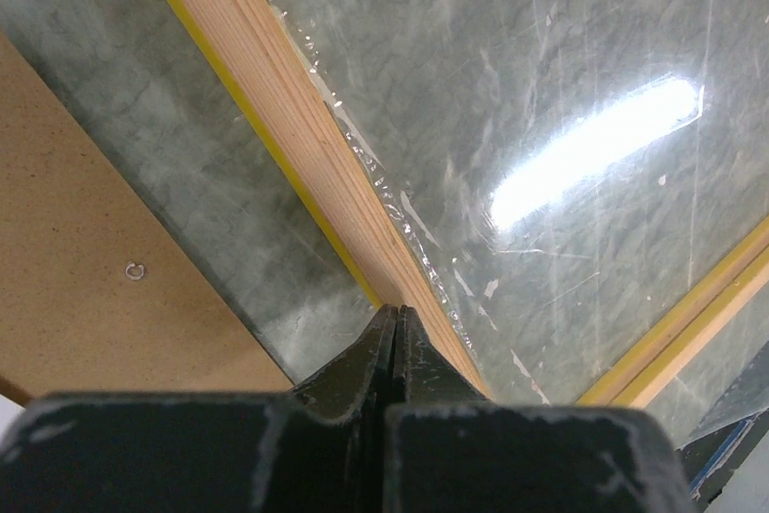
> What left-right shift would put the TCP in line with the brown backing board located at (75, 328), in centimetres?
left 8.5 centimetres
